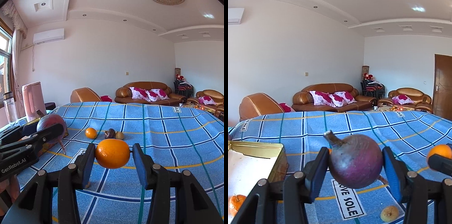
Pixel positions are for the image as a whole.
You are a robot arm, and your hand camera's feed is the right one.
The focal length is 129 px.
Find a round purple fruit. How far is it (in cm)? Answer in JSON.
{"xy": [357, 161], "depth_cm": 9.3}
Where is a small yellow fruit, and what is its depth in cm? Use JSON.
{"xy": [389, 213], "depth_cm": 13.6}
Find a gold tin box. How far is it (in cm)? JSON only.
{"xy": [253, 149], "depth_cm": 24.1}
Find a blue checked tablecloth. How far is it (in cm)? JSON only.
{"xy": [401, 127], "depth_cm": 47.0}
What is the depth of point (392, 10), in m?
2.342
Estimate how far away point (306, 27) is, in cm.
236.5
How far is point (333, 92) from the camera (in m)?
3.101
